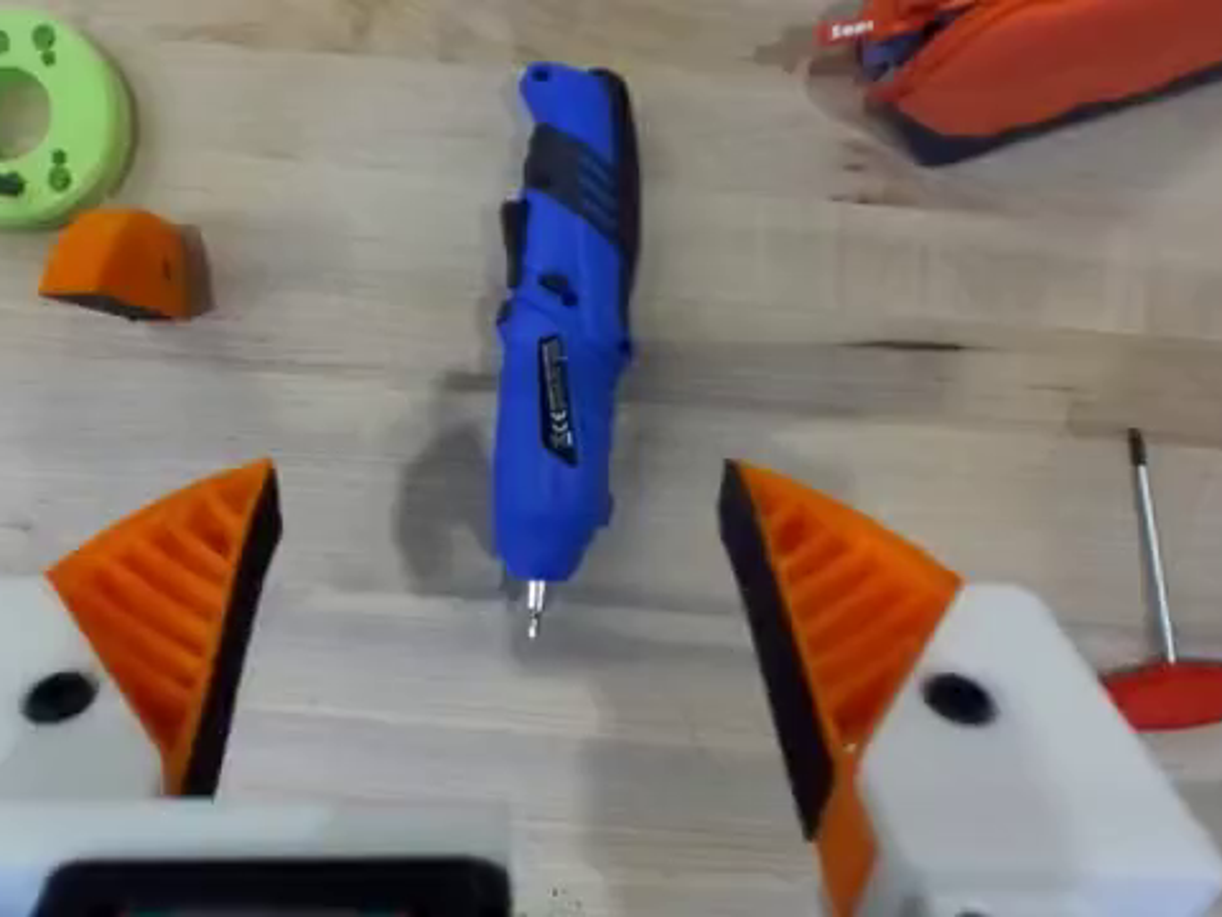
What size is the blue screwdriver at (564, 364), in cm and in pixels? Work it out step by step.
Actual span ≈ 19.9 cm
Opposite edges: (554, 582), (578, 68)
Span in the image = sqrt((578 - 554)^2 + (582 - 68)^2) = 515 px
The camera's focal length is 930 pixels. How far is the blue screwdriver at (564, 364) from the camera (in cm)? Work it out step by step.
Depth = focal length * actual span / span in the image = 930 * 19.9 / 515 = 35.9 cm
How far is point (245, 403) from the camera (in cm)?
39.9
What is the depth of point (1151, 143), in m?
0.390
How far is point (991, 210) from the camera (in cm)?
39.2
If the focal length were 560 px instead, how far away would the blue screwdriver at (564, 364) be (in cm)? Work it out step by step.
Depth = focal length * actual span / span in the image = 560 * 19.9 / 515 = 21.6 cm
